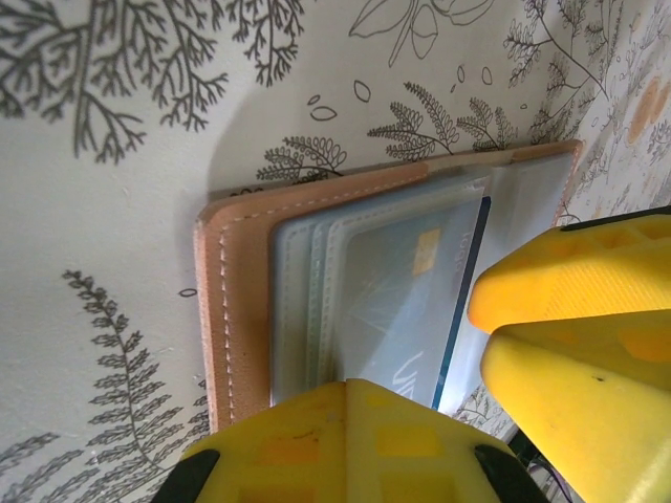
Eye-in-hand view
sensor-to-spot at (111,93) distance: 50 mm.
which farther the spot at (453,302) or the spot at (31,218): The spot at (453,302).
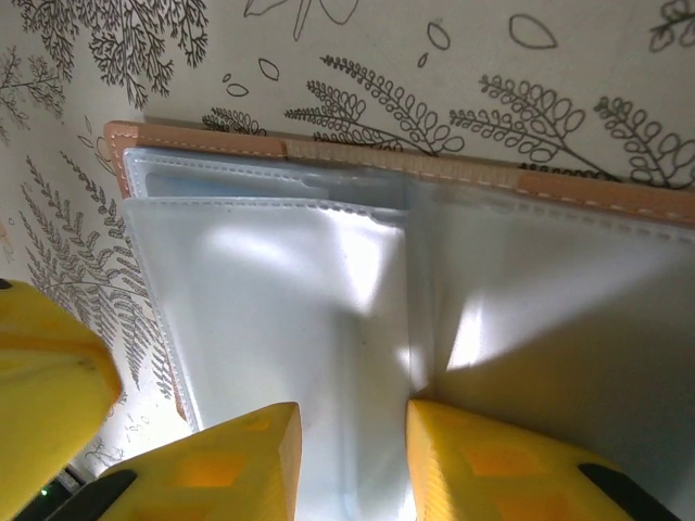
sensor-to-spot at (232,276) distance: 105 mm.
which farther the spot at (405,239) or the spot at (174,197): The spot at (174,197).
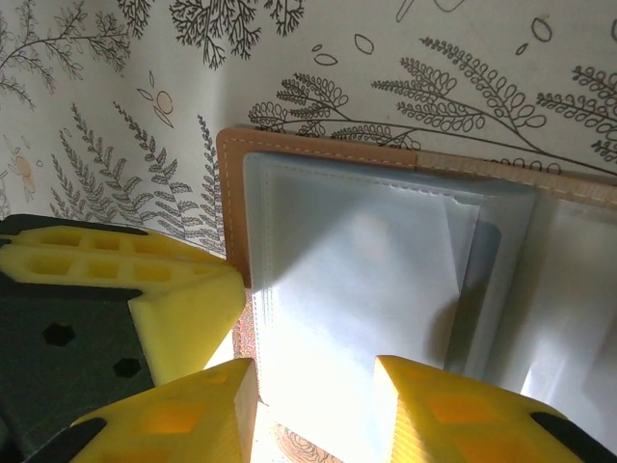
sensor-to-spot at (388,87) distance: 85 mm.
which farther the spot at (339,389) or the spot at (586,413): The spot at (339,389).
